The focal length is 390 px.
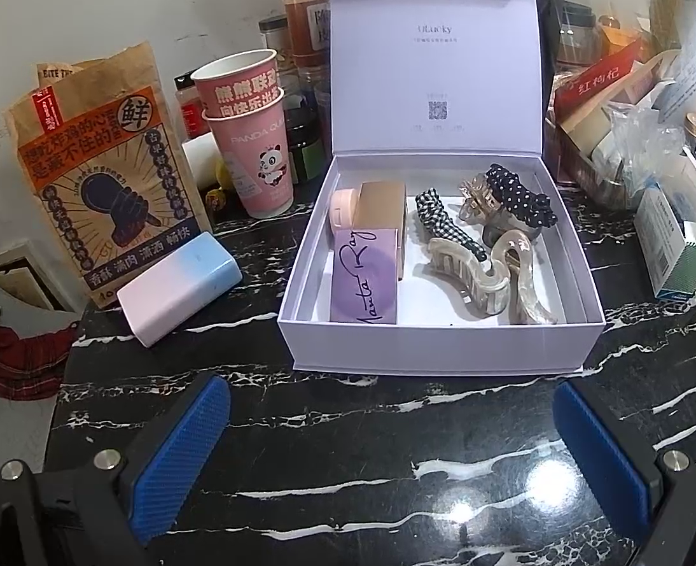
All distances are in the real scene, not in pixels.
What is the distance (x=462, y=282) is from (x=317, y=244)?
0.428 ft

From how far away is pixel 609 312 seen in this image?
28.5 centimetres

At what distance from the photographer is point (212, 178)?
1.581 ft

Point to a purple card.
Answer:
(364, 278)

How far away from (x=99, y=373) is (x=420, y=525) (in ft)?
1.02

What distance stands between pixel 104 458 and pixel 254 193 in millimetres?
369

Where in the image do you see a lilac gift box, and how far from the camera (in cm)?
(440, 342), 24.6 cm

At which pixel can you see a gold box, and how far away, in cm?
(383, 214), 34.7 cm

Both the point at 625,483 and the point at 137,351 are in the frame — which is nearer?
the point at 625,483

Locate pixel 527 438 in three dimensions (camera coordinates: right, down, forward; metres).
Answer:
(0.120, 0.109, 0.232)

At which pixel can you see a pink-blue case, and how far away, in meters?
(179,284), 0.337 meters

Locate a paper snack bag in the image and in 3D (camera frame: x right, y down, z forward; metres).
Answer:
[103,176], at (-0.229, -0.093, 0.300)

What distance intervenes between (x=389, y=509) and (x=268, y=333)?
17.5 cm

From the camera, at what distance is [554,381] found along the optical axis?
25.7 centimetres

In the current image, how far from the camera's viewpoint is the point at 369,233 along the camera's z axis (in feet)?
1.01

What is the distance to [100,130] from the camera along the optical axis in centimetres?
27.3

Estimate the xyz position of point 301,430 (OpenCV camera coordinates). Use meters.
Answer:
(-0.034, 0.105, 0.264)

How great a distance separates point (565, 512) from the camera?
0.19 meters

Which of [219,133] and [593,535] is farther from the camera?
[219,133]

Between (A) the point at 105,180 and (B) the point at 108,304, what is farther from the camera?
(B) the point at 108,304

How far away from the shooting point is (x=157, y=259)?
375 mm

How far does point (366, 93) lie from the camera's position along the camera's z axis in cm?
37.3
